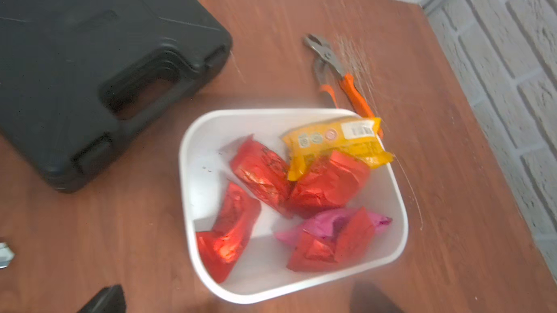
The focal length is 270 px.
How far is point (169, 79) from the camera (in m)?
0.312
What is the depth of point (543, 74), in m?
0.481
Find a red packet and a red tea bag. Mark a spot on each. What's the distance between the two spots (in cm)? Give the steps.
Red packet: at (222, 242), depth ≈ 25.6 cm
Red tea bag: at (336, 176), depth ≈ 29.4 cm
Offset in the image plane ≈ 13.1 cm
Depth offset = 29.4 − 25.6 = 3.8 cm
Total distance = √(offset in the image plane² + depth offset²) = √(13.1² + 3.8²) = 13.6 cm
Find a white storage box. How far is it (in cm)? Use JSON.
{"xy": [211, 136], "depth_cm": 29.4}
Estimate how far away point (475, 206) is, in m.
0.441
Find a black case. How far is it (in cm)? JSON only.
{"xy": [52, 37], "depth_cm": 24.9}
